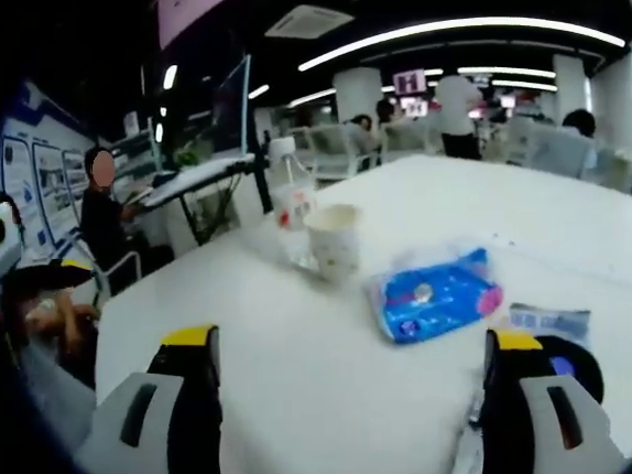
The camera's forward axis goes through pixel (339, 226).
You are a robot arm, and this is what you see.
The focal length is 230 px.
where is the white paper cup relative to the camera? answer as x, y, z in cm, using x right, y down, z forward.
[-1.0, 2.0, 25.3]
Estimate the offset from the camera to the blue plastic packet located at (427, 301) in cm, expressed along x right, y down, z forward.
[7.8, 7.4, 21.7]
Give the 3D coordinates of the bottle relative to the camera origin, in cm, with the axis convention x right, y down, z forward.
[-7.0, -4.9, 27.8]
